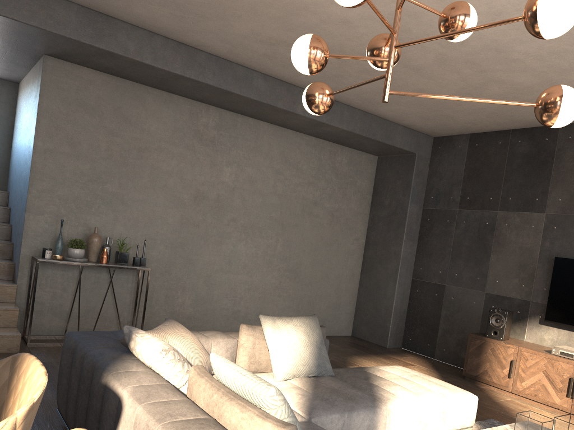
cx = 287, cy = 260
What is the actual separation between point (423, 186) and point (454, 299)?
1.67 metres

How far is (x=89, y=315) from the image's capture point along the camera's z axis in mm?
5274

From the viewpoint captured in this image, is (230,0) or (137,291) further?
(137,291)

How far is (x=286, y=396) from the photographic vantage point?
124 inches

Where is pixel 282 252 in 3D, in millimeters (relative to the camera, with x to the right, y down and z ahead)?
(-64, -101, 6644)

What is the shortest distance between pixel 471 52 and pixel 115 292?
419cm

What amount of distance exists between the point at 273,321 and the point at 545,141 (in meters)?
4.19

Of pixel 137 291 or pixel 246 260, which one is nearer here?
pixel 137 291

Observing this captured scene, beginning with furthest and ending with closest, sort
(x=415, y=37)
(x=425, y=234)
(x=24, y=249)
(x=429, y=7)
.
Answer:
(x=425, y=234) > (x=24, y=249) > (x=415, y=37) > (x=429, y=7)

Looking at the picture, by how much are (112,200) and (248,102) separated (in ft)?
5.92

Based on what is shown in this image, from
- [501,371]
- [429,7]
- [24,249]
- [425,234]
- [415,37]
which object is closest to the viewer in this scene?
[429,7]

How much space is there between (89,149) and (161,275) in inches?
61.7

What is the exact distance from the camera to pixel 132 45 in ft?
14.7

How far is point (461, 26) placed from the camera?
2475mm

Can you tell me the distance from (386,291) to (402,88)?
297 centimetres

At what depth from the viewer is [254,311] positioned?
6491 millimetres

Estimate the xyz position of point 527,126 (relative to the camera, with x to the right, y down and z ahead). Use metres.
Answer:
(2.85, -1.59, 5.87)

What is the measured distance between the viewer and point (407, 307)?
713 centimetres

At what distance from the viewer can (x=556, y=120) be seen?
7.32 ft

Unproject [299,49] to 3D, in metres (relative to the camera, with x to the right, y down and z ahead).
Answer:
(0.06, -1.02, 2.39)

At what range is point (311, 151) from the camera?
6.73 m

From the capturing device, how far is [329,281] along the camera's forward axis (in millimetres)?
7194

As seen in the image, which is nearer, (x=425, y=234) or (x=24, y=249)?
(x=24, y=249)
